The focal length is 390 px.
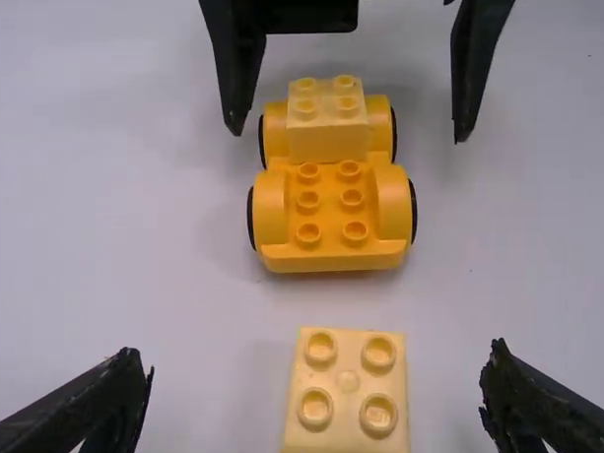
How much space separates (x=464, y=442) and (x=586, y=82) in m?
0.221

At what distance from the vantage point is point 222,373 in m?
0.129

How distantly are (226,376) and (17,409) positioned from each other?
2.72 inches

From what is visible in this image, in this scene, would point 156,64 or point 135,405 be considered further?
point 156,64

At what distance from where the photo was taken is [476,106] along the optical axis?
14.9cm

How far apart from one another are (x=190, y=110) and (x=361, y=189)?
0.134 m

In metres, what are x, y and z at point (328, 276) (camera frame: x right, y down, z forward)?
(0.010, 0.019, 0.150)

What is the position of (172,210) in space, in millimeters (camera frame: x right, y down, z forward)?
(-60, -7, 180)

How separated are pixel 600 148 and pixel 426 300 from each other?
0.129 metres

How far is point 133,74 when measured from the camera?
0.267 meters

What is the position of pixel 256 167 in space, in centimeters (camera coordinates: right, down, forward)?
(-2.3, -2.9, 19.5)

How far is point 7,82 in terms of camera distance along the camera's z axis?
0.898 ft

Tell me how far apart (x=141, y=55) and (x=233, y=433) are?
271 millimetres

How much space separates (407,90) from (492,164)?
7.5 centimetres

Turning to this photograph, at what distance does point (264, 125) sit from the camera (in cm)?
16.7

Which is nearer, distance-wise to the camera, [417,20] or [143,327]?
[143,327]

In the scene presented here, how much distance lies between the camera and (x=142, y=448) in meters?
0.116

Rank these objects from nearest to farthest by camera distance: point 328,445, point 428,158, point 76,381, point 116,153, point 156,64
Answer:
point 76,381 → point 328,445 → point 428,158 → point 116,153 → point 156,64

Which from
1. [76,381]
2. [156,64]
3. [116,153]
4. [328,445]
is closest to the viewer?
[76,381]

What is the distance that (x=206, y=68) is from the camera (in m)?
0.265

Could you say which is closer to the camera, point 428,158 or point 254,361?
point 254,361

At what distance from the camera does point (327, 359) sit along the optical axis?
0.107 metres

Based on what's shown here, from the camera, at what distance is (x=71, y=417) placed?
0.068m
